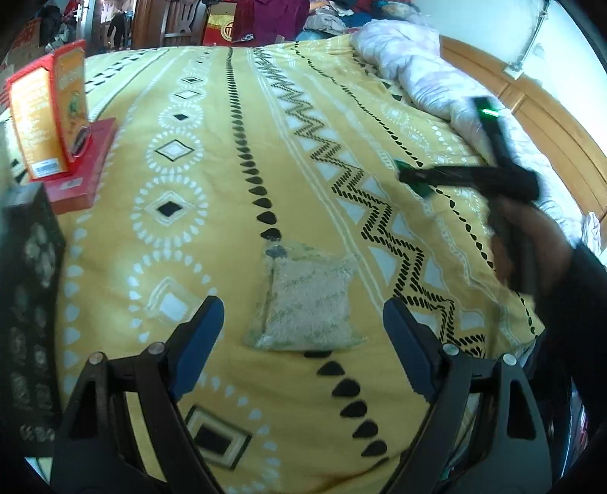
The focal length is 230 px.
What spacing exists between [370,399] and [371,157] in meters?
0.346

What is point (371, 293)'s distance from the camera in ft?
0.636

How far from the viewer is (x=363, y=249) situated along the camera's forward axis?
0.224 metres

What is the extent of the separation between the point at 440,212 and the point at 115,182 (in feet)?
1.416

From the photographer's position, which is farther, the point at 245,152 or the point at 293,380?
the point at 245,152

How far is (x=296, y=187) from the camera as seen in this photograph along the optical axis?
25.5cm

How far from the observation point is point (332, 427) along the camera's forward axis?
11.1 centimetres

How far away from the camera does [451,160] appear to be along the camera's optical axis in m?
0.439

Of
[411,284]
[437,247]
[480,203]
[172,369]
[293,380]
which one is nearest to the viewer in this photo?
[172,369]

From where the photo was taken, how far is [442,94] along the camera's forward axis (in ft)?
1.747

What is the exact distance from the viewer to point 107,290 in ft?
0.409

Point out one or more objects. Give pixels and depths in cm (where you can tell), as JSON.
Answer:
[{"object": "dark patterned box", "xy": [27, 304]}, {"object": "pale beige snack packet", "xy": [304, 289], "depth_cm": 17.8}, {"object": "crumpled pale quilt", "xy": [417, 65], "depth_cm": 56.0}, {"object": "wooden headboard", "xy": [550, 125]}, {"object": "flat red box", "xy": [82, 171]}, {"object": "orange-and-red box", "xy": [46, 114]}]

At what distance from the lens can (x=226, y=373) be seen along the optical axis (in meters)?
0.122

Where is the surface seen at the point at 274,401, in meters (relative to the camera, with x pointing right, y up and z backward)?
(-0.015, -0.097, -0.117)

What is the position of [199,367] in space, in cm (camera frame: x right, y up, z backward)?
(-3.8, -4.8, -7.4)

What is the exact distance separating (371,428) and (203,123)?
15.39 inches

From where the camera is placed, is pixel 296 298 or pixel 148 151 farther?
pixel 148 151

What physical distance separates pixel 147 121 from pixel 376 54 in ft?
2.968
